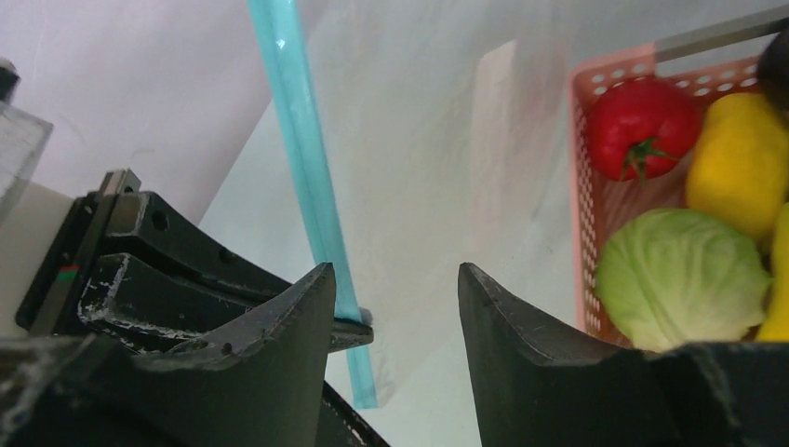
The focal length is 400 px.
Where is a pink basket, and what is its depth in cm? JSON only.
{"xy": [607, 202], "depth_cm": 35.6}
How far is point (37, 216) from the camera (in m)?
0.13
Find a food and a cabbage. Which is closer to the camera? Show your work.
Food: pixel (645, 115), depth: about 29.8 cm
Cabbage: pixel (683, 278), depth: about 23.7 cm
Compare the depths: 23.7 < 29.8
Closer to the camera: cabbage
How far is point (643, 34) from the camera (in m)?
0.40
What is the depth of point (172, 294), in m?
0.14
